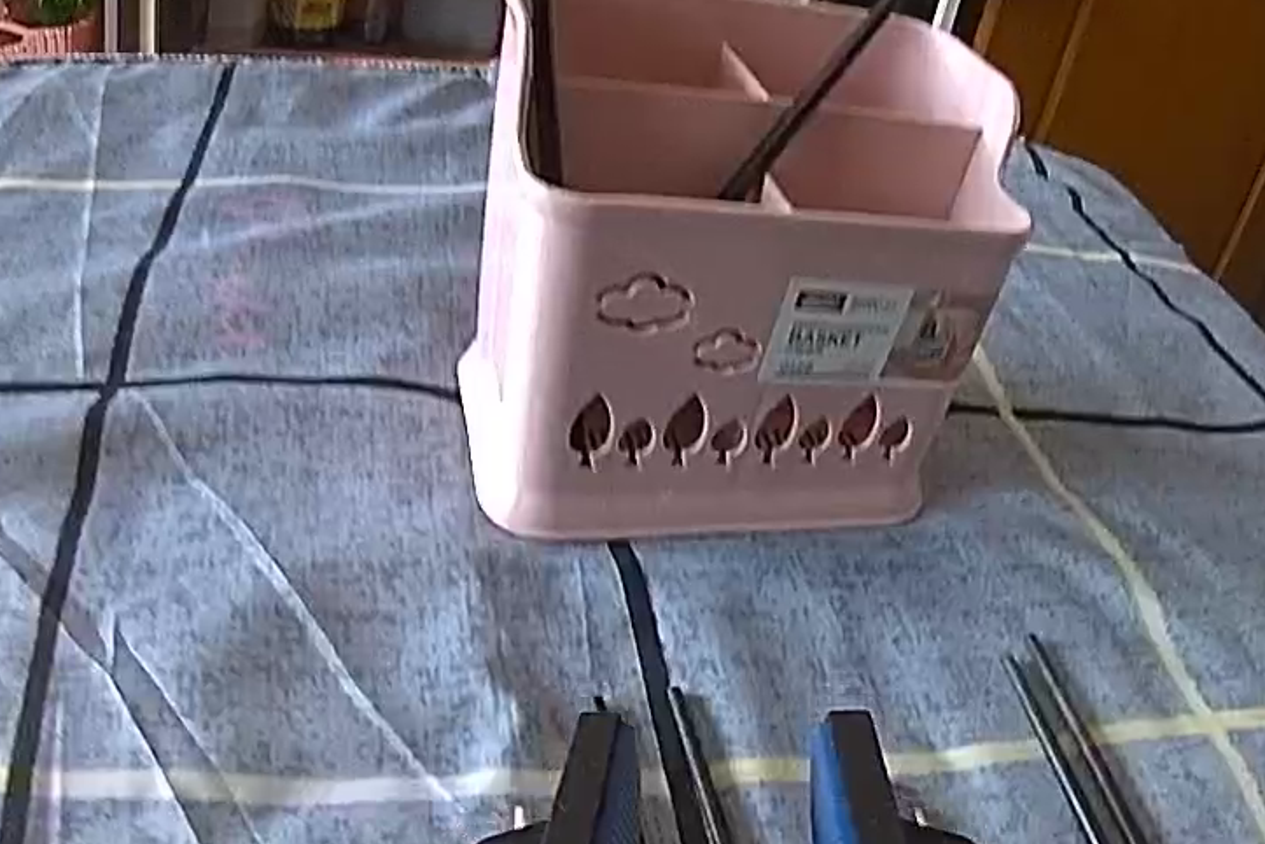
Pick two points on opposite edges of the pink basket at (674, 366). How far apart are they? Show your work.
Actual span ≈ 17.2 cm
Opposite edges: (716, 530), (781, 0)
Span in the image = √((781 − 716)² + (530 − 0)²) = 534 px
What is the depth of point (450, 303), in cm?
38.6
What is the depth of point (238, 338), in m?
0.35
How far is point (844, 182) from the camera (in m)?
0.32
